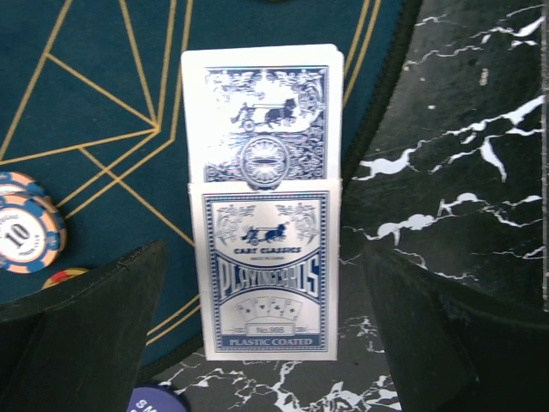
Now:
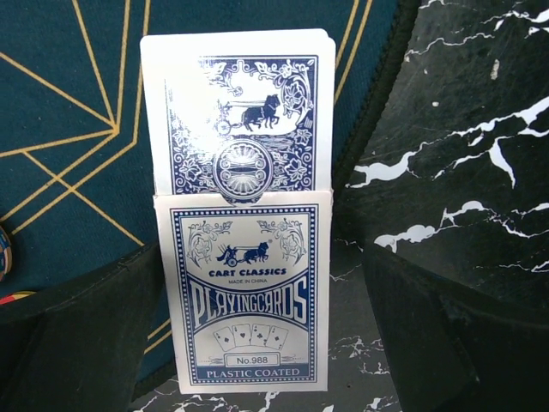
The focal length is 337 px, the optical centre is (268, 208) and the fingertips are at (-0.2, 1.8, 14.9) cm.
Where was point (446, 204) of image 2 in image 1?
[443, 196]
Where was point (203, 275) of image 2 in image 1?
[229, 253]
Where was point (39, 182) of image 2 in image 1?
[90, 173]
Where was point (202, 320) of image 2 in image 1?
[228, 293]
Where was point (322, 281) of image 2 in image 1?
[332, 260]
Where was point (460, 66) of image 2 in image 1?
[452, 74]
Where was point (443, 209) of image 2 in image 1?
[441, 200]
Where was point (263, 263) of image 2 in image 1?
[281, 243]
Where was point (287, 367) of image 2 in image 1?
[301, 337]
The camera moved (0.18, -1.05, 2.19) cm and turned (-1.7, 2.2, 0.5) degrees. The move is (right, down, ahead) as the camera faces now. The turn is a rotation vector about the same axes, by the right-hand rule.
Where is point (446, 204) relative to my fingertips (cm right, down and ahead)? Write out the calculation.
Same point in image 1: (443, 196)
Lens distortion: small
Without the rotation = (443, 196) rotated by (1.7, -2.2, -0.5) degrees = (427, 185)
Shift in x = 427 − 446 = -19 px
Pixels from centre = 427 − 268 = 159 px
Depth = (focal length × move right − pixels from centre × move ahead) / shift = (337 × 0.18 − 159 × 2.19) / (-19) = (60.66 − 348.21) / (-19) = -287.55 / (-19) = 15.1 cm
Right of the camera = (x − centre x) × depth / focal length = (446 − 268) × 15.1 / 337 = 8.0 cm
Down from the camera = (y − centre y) × depth / focal length = (204 − 208) × 15.1 / 337 = -0.2 cm
Offset = (right, down, depth) − fingertips = (8.0, -0.2, 15.1) − (-0.2, 1.8, 14.9) = (8.2, -2.0, 0.2) cm
Between the fingers? no
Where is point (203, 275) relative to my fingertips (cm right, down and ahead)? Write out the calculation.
Same point in image 1: (229, 253)
Lens distortion: small
Without the rotation = (229, 253) rotated by (1.7, -2.2, -0.5) degrees = (216, 243)
Shift in y = 243 − 275 = -32 px
Pixels from centre = 243 − 208 = 35 px
Depth = (focal length × move down − pixels from centre × move ahead) / shift = (337 × (-1.05) − 35 × 2.19) / (-32) = (-353.85 − 76.65) / (-32) = -430.5 / (-32) = 13.5 cm
Right of the camera = (x − centre x) × depth / focal length = (203 − 268) × 13.5 / 337 = -2.6 cm
Down from the camera = (y − centre y) × depth / focal length = (275 − 208) × 13.5 / 337 = 2.7 cm
Offset = (right, down, depth) − fingertips = (-2.6, 2.7, 13.5) − (-0.2, 1.8, 14.9) = (-2.4, 0.9, -1.4) cm
Between the fingers? maybe
